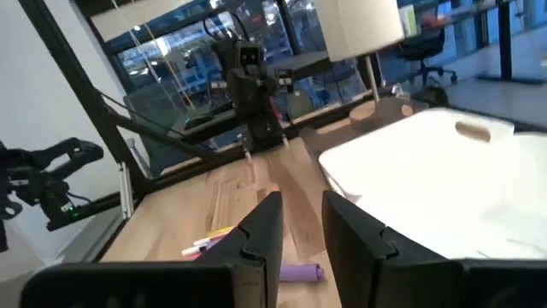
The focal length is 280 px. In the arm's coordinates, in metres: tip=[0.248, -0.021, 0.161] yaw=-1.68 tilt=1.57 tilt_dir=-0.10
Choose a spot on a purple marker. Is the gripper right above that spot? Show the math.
Purple marker: pixel (308, 272)
Spot straight below the gripper: below the picture
Gap right in the picture: about -0.041 m
Gap up in the picture: about 0.140 m
Picture right, in the arm's axes = (cos(yaw), sin(yaw)) = (cos(-1.68), sin(-1.68)) = (-0.109, -0.994)
Picture up, in the arm's axes = (-sin(yaw), cos(yaw)) = (0.994, -0.109)
Move = gap right * picture right + gap up * picture up = -0.041 * (-0.109, -0.994) + 0.140 * (0.994, -0.109) = (0.144, 0.025) m
New position = tip + move = (0.248, -0.021) + (0.144, 0.025) = (0.392, 0.004) m
Distance to move = sqrt(0.144^2 + 0.025^2) = 0.146 m
Lined up (within 0.02 m)? 0.146 >= 0.02, so no
